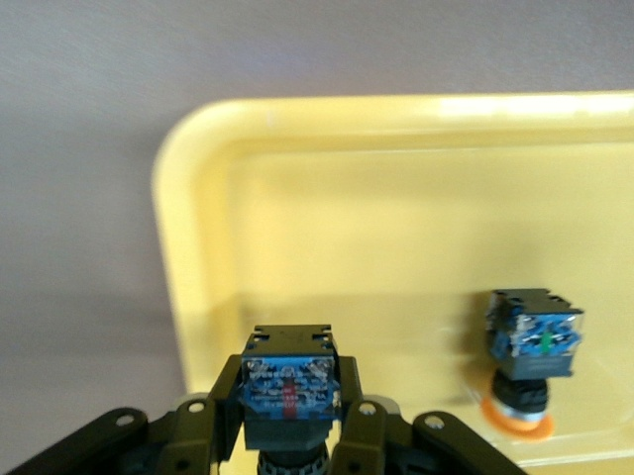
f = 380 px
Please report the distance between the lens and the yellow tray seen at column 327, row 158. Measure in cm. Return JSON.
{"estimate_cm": 18.2}
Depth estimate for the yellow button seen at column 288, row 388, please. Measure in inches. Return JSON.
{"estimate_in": 5.3}
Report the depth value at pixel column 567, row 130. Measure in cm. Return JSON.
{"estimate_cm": 16.7}
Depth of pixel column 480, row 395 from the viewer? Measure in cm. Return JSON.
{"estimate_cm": 23.5}
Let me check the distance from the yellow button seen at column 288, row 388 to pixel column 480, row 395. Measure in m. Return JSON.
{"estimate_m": 0.157}
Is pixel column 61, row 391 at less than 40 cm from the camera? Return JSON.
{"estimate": true}
